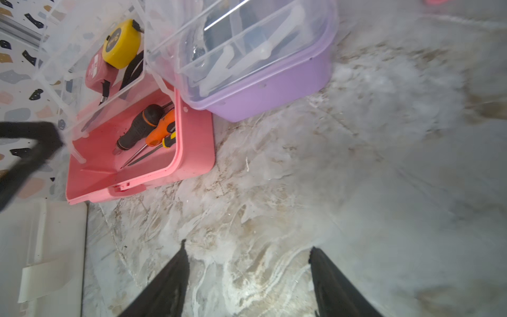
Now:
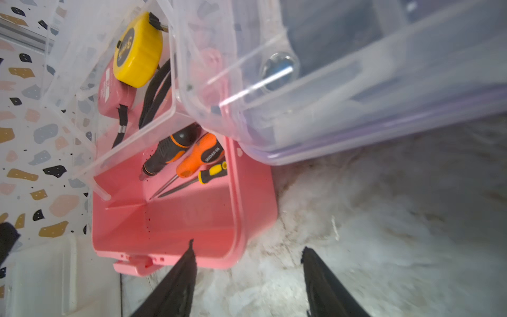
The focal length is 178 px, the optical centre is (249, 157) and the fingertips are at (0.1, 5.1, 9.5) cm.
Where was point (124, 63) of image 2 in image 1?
[111, 50]
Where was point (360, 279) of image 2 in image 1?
[258, 192]
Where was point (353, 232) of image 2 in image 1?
[256, 164]
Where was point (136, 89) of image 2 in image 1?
[118, 70]
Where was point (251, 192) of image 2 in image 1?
[194, 137]
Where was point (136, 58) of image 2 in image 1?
[121, 47]
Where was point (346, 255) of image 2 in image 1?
[251, 180]
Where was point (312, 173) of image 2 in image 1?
[237, 132]
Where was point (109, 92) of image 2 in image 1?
[97, 70]
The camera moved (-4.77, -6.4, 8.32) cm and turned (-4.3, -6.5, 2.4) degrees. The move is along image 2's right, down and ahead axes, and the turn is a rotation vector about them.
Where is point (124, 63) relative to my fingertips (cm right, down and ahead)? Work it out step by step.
In image 1: (111, 50)
Lens distortion: small, but non-square pixels can throw off triangulation
Estimated depth ≈ 15.3 cm
Right of the camera ≈ -10.8 cm
Down from the camera ≈ -7.6 cm
Offset = (right, down, depth) − fingertips = (-10.8, -7.6, 15.3) − (0.1, 5.1, 9.5) = (-10.9, -12.7, 5.8) cm
Would the fingertips close on that exact spot? no
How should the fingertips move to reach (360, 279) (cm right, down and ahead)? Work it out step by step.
In image 1: (258, 192)
Lens distortion: small
With the camera's turn undone = (258, 192) rotated by (4.3, 6.5, -2.4) degrees = (279, 178)
Disparity in y = 178 − 279 = -101 px
Pixels from centre = 178 − 157 = 21 px
Depth = (focal length × move down − pixels from centre × move ahead) / disparity = (178 × (-6.4) − 21 × 8.32) / (-101) = (-1139.2 − 174.72) / (-101) = -1313.92 / (-101) = 13.0 cm
Right of the camera ≈ 8.1 cm
Down from the camera ≈ 8.3 cm
Offset = (right, down, depth) − fingertips = (8.1, 8.3, 13.0) − (0.1, 5.1, 9.5) = (8.0, 3.2, 3.5) cm
Would the fingertips close on that exact spot? no
